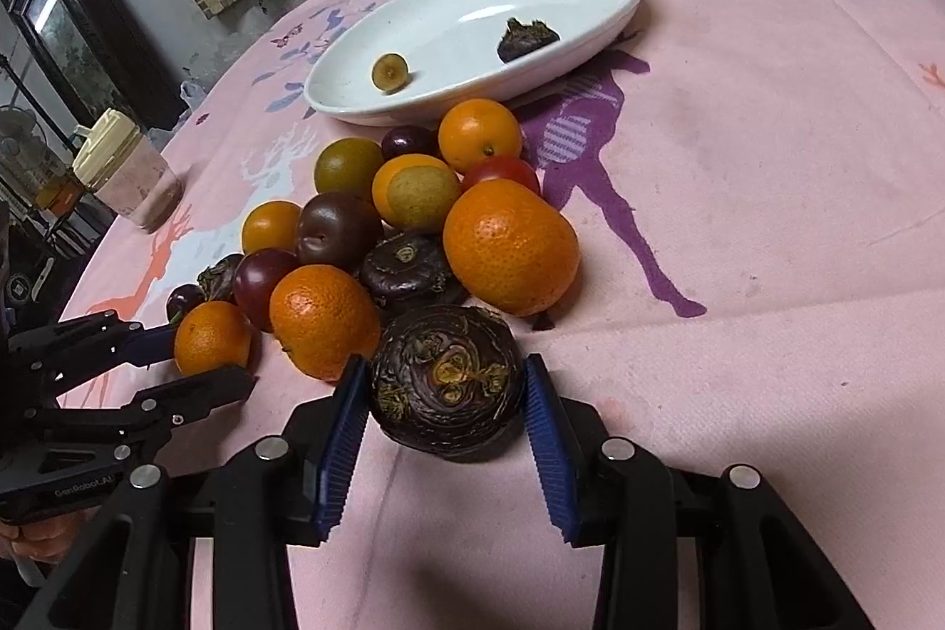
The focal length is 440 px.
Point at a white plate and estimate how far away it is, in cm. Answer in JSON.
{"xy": [445, 25], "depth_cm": 33.9}
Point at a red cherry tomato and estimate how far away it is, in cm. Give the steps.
Pixel: (501, 167)
Endpoints: (467, 172), (536, 176)
Size in the image = √((536 − 467)² + (176 − 172)²) = 69 px
Actual size ≈ 2.7 cm
Depth = focal length × actual size / size in the image = 440 × 2.7 / 69 = 17.2 cm
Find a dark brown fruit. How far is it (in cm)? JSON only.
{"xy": [445, 395], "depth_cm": 10.6}
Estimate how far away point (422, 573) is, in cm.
10.2
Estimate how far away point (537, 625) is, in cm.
8.1
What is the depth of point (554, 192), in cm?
17.9
